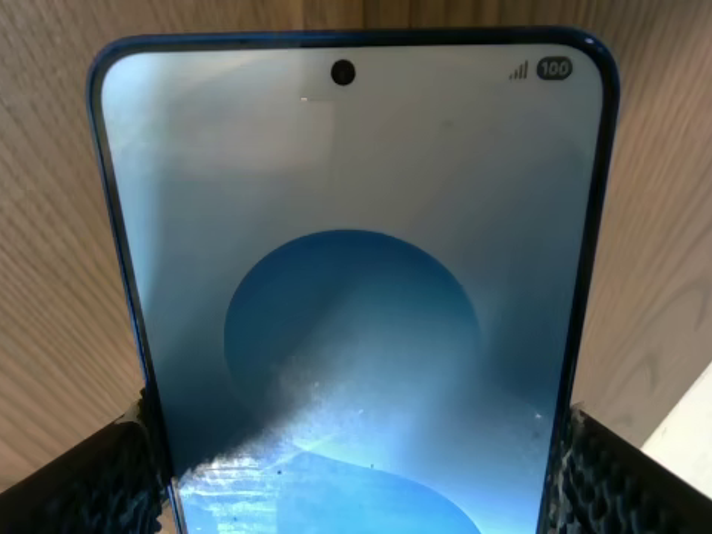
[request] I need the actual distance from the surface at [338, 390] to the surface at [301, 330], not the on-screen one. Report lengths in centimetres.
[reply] Around 1.4 cm
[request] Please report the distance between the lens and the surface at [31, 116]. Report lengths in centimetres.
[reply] Around 13.2 cm
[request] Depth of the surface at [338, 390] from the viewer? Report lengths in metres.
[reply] Around 0.087 m
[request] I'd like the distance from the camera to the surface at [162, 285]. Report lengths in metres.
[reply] Around 0.081 m
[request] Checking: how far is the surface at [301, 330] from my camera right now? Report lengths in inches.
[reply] Around 3.3 in
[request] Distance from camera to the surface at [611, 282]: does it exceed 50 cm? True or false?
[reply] False
